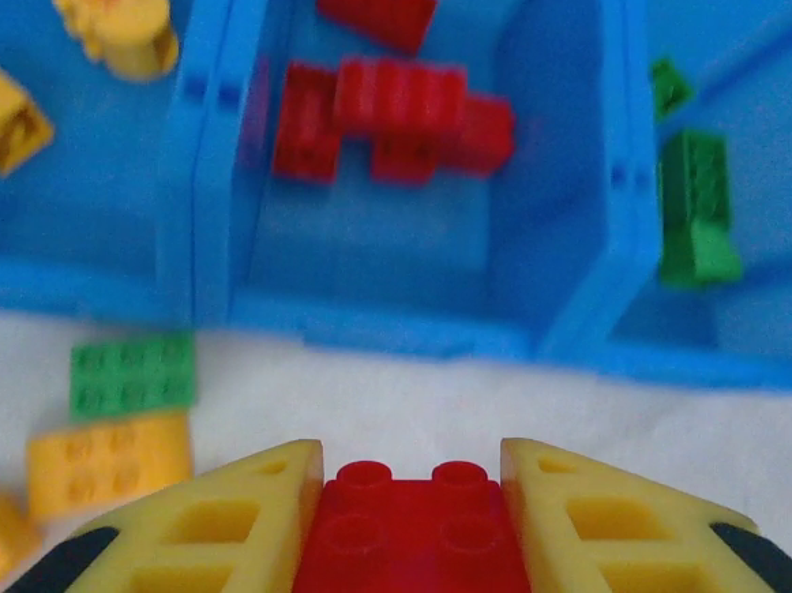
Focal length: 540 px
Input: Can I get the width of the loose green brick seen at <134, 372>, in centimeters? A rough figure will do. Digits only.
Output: 3
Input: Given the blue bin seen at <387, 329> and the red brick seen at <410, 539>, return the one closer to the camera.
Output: red brick
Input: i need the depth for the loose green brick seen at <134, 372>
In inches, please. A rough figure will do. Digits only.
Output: 9
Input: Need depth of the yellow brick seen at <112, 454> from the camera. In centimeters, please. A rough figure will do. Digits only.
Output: 22
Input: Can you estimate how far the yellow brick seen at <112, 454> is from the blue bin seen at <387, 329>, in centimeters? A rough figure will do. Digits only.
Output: 12
